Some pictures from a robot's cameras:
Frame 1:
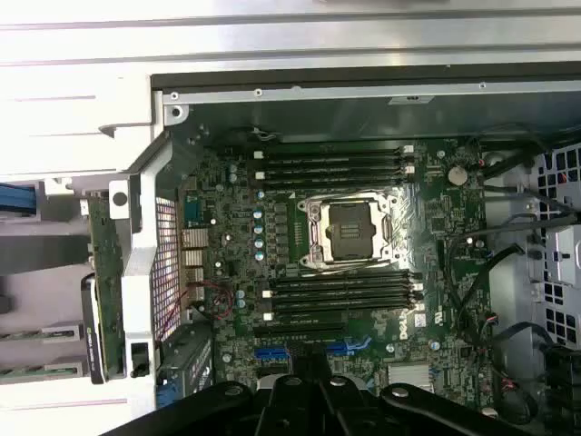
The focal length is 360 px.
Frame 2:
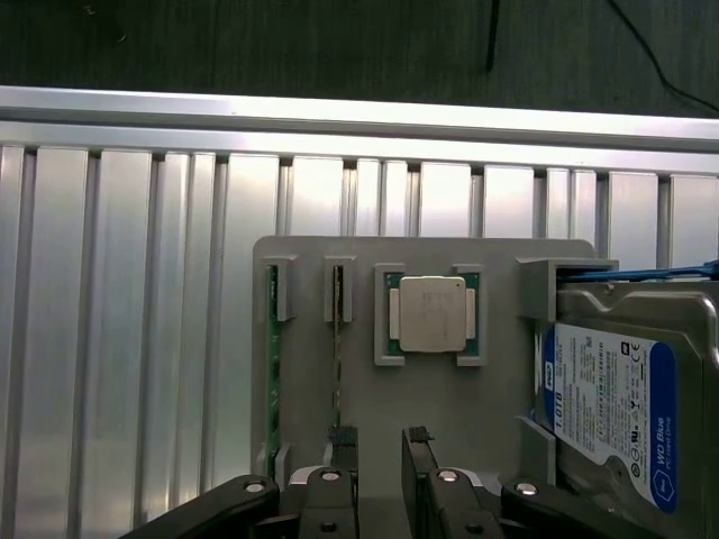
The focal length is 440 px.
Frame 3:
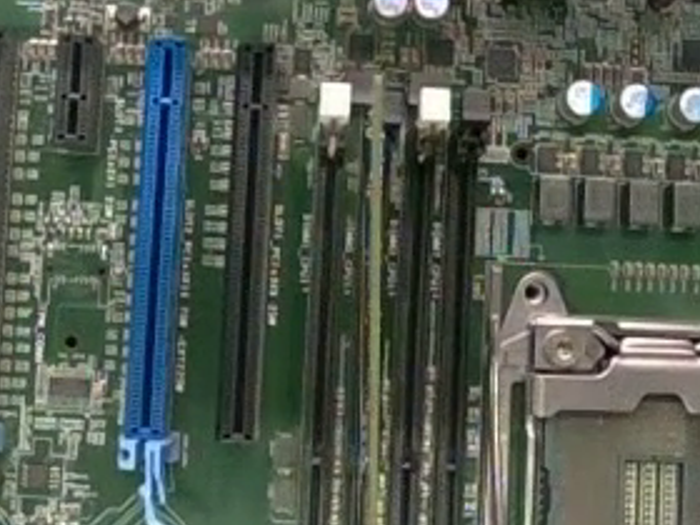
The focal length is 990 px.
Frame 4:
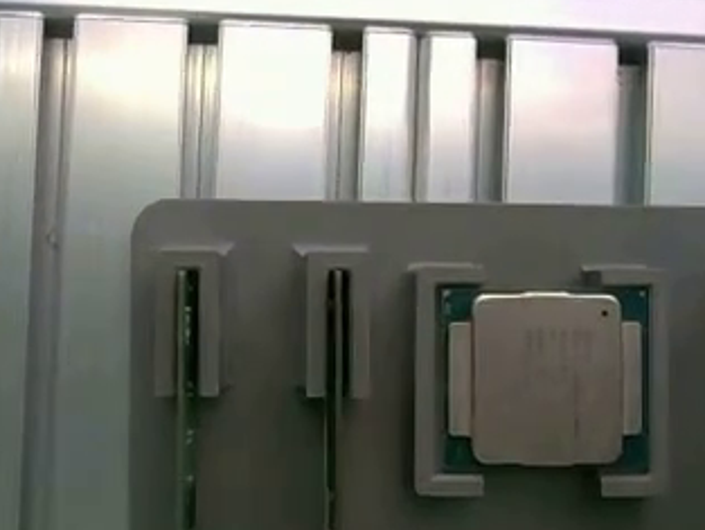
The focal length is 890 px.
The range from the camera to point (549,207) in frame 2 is 277 millimeters.
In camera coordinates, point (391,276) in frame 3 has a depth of 227 millimeters.
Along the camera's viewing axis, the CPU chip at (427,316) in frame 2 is 252 millimeters out.
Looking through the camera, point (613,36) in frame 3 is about 234 millimeters away.
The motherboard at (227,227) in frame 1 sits 359 millimeters from the camera.
